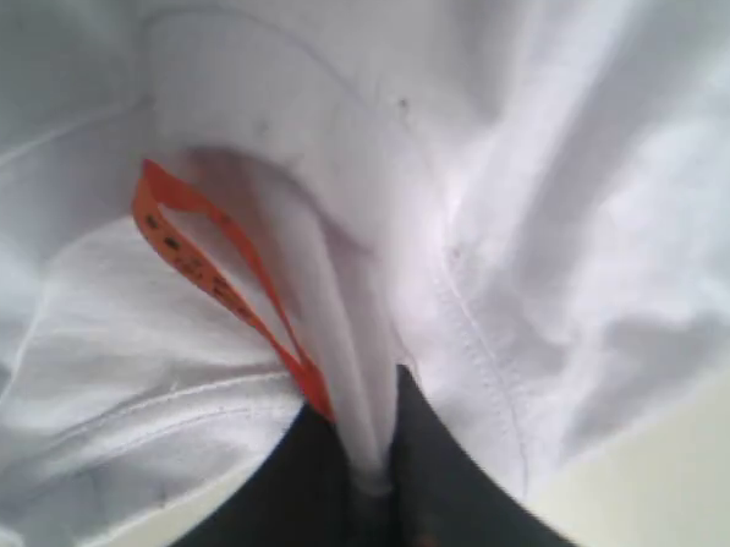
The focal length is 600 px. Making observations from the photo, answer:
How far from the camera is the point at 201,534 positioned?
6.6 centimetres

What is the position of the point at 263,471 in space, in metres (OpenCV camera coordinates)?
(-0.013, 0.026, 0.081)

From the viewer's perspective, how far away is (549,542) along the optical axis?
0.213 ft

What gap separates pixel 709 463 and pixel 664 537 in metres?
0.030

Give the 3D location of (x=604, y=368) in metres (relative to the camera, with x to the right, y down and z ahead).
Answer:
(0.068, 0.027, 0.173)

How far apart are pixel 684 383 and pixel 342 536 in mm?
139

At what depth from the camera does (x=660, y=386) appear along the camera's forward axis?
17.4cm

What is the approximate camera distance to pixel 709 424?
19.0 cm

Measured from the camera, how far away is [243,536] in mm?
65

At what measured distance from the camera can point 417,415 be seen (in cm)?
9.6

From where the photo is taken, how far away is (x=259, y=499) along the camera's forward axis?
73 mm

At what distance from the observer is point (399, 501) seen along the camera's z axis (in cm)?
7.6

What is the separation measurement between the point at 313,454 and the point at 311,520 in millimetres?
16

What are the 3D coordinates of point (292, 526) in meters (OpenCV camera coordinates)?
(-0.008, 0.028, 0.067)

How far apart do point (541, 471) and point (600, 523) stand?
0.038 meters

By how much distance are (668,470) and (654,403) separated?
0.114 ft

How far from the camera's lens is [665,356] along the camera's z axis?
0.172m
